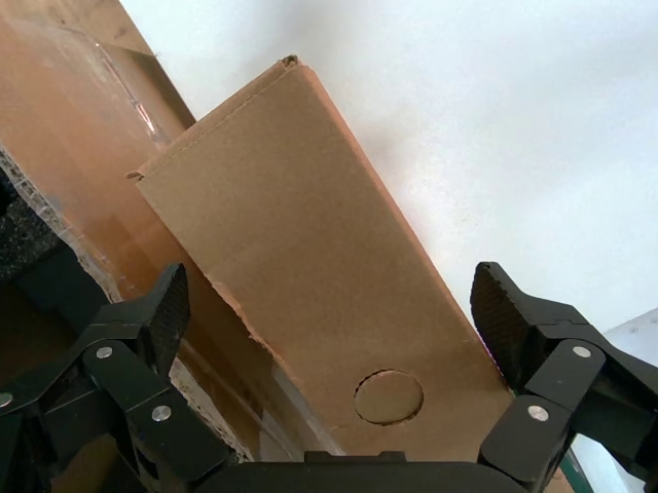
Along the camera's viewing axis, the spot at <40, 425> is 9.0 cm out.
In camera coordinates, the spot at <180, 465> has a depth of 7.4 cm.
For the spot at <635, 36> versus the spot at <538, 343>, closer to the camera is the spot at <538, 343>.
